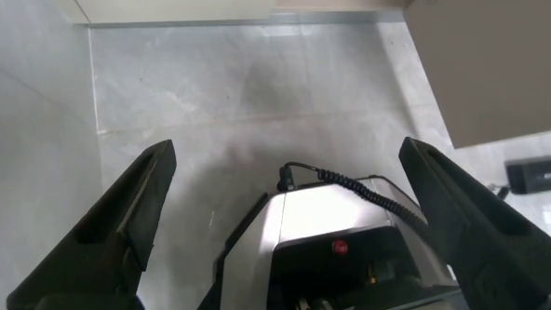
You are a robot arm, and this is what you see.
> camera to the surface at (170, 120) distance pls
Somewhere near 77 cm.
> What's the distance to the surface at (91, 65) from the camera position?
It's roughly 74 cm from the lens.
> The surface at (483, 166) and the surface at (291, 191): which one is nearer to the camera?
The surface at (291, 191), it seems.
